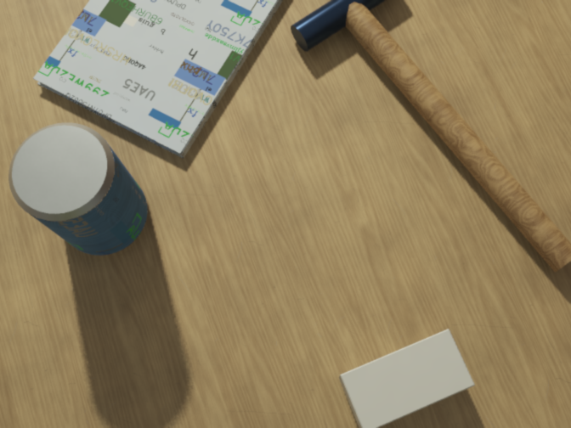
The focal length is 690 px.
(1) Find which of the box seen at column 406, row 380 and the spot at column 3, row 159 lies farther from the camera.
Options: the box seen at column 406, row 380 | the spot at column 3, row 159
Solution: the spot at column 3, row 159
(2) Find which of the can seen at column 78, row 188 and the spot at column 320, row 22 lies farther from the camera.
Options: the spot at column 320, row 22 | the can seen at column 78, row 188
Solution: the spot at column 320, row 22
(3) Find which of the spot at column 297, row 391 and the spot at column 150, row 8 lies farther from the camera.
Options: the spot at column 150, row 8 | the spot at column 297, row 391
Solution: the spot at column 150, row 8
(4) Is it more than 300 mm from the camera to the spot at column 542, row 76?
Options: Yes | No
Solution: Yes
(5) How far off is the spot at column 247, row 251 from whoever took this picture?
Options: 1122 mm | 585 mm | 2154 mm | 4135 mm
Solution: 585 mm
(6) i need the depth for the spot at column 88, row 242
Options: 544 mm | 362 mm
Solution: 544 mm
